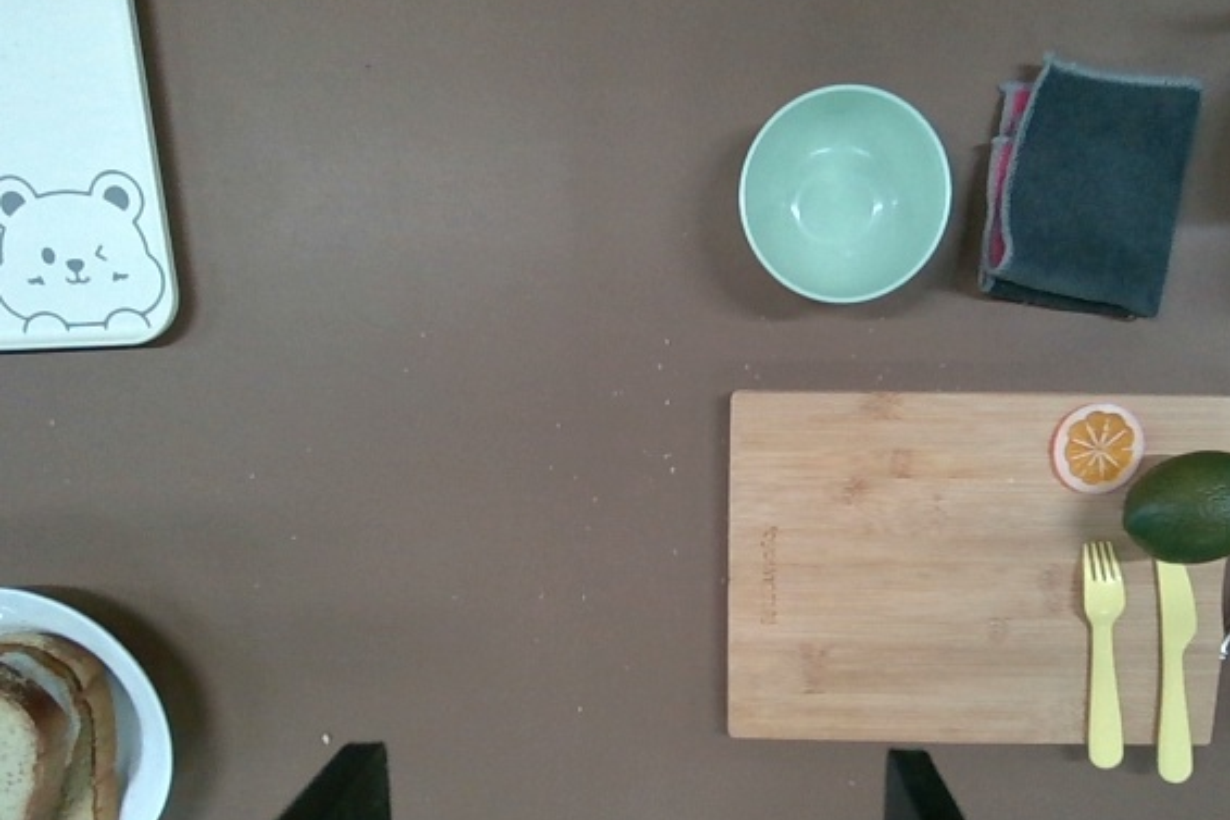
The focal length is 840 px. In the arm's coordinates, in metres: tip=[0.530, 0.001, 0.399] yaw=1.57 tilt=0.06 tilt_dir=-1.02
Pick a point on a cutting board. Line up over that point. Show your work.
Cutting board: at (905, 525)
Where the gripper would land: (709, 463)
Offset right in the image ~ 0.127 m
Offset up in the image ~ -0.039 m
Image right, in the arm's axes = (cos(yaw), sin(yaw)) = (cos(1.57), sin(1.57)) = (0.001, 1.000)
Image up, in the arm's axes = (-sin(yaw), cos(yaw)) = (-1.000, 0.001)
Move = offset right * image right + offset up * image up = 0.127 * (0.001, 1.000) + (-0.039) * (-1.000, 0.001) = (0.039, 0.127) m
Target = tip + move = (0.530, 0.001) + (0.039, 0.127) = (0.569, 0.128) m
Length of the move = sqrt(0.039**2 + 0.127**2) = 0.133 m
Lined up before the move (within 0.02 m)? 0.133 >= 0.02, so no
